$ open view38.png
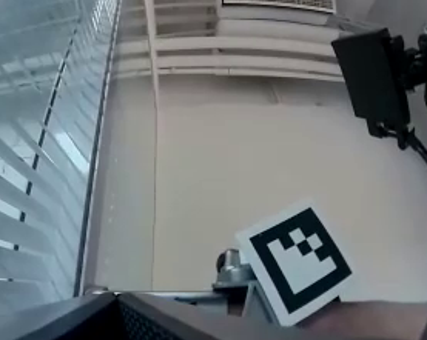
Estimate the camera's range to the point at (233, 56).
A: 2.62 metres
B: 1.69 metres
B: 1.69 metres
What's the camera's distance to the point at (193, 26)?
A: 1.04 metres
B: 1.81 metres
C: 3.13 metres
B: 1.81 metres
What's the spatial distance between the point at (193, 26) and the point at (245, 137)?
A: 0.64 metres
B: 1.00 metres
B: 1.00 metres
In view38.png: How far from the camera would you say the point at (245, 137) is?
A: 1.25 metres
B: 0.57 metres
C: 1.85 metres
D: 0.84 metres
C: 1.85 metres
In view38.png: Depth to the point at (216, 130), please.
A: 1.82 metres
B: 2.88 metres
A: 1.82 metres
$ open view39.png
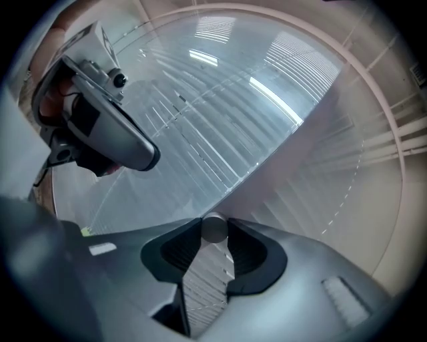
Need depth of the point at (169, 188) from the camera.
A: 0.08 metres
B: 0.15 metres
B: 0.15 metres
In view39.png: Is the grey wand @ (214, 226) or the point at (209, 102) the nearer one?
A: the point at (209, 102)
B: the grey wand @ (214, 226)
B: the grey wand @ (214, 226)
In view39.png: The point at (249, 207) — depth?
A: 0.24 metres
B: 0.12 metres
B: 0.12 metres
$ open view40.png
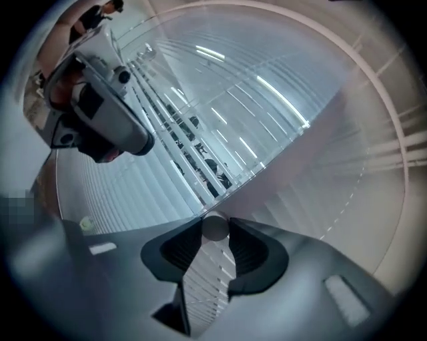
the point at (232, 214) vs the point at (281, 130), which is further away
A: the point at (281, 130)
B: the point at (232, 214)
A: the point at (281, 130)
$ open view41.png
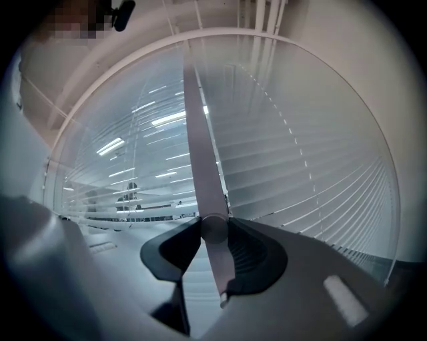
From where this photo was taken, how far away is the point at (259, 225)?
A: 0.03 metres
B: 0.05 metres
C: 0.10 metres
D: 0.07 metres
D: 0.07 metres
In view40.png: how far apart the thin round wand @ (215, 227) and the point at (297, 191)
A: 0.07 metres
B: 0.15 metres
B: 0.15 metres
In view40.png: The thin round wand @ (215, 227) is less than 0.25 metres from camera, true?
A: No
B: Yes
B: Yes
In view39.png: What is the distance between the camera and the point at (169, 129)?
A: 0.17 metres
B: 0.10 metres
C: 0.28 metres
A: 0.17 metres
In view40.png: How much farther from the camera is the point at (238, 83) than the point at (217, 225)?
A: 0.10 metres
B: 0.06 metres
B: 0.06 metres
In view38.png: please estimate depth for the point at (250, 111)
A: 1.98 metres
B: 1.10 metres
A: 1.98 metres
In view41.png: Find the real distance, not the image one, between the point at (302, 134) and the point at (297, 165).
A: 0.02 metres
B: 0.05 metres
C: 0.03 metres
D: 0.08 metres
D: 0.08 metres
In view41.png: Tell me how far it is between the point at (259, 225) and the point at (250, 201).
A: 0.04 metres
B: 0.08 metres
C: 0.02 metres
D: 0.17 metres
B: 0.08 metres
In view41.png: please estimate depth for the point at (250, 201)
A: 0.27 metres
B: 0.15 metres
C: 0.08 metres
B: 0.15 metres
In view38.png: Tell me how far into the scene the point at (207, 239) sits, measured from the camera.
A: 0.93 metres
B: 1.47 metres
B: 1.47 metres
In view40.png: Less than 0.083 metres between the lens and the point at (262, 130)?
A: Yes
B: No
B: No
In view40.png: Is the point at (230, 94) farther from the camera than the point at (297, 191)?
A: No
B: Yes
B: Yes
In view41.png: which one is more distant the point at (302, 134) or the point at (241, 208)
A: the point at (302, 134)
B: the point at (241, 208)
A: the point at (302, 134)
